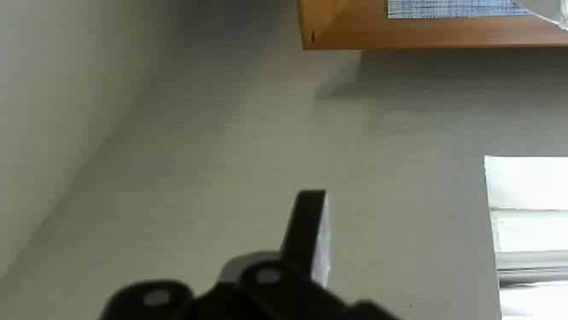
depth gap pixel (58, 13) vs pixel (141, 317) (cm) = 63.3
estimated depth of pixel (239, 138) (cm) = 78.9
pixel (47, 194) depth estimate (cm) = 72.6
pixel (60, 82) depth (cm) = 74.6
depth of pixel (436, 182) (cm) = 66.3
